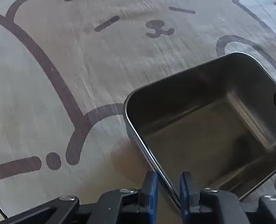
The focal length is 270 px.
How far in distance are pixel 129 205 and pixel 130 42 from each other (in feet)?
0.70

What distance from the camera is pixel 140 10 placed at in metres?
0.31

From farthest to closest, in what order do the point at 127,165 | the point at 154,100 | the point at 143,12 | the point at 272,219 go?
the point at 143,12 > the point at 127,165 > the point at 154,100 > the point at 272,219

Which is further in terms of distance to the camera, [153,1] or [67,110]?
[153,1]

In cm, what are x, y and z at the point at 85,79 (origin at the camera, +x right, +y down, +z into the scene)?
(-4.9, -3.0, 25.1)

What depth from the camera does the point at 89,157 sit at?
216mm

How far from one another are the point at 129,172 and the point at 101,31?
155 millimetres

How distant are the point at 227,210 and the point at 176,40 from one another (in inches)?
9.70

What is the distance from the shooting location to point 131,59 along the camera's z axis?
0.27 m

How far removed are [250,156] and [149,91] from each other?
3.95 inches

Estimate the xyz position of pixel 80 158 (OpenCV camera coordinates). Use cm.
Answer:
(-4.7, 3.7, 21.4)

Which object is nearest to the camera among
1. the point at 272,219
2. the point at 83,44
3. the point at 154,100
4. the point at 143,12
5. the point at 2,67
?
the point at 272,219

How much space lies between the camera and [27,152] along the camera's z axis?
0.682ft

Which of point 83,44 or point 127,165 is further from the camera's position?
point 83,44

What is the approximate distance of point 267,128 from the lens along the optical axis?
0.703 feet

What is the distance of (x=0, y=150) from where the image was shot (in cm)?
20.3

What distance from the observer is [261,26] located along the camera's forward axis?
0.35 m

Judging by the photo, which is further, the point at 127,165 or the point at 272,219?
the point at 127,165

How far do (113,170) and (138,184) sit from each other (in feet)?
0.07

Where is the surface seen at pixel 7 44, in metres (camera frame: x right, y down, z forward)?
(-0.136, -0.069, 0.255)

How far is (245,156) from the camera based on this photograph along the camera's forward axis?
0.21 metres

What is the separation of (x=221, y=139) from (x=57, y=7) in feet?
0.75

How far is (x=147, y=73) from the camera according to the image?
26.8cm
